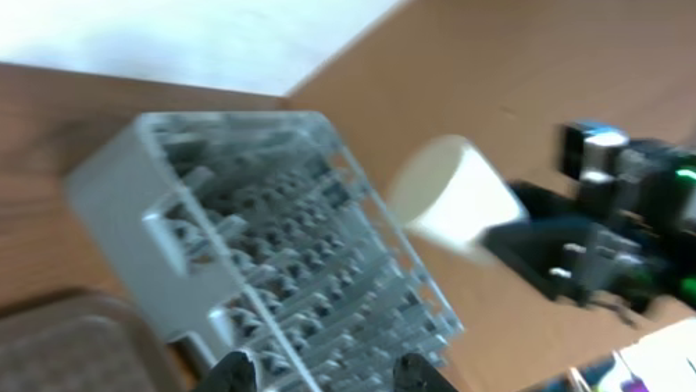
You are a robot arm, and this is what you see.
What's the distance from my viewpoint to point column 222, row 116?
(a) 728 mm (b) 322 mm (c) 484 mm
c
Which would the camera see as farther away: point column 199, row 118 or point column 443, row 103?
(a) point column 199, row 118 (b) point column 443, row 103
b
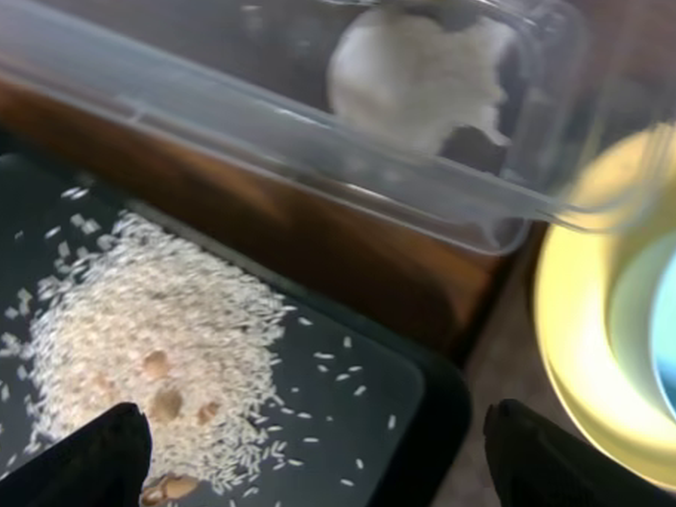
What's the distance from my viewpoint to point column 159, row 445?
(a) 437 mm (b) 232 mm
b
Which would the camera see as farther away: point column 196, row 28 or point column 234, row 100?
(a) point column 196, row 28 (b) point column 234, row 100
a
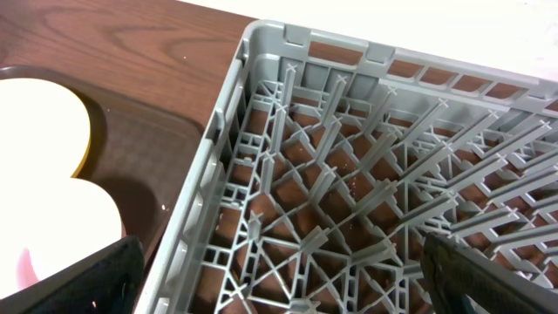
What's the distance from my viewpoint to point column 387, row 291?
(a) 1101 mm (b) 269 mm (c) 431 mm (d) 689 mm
b
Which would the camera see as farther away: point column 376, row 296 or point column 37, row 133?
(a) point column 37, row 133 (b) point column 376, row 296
a
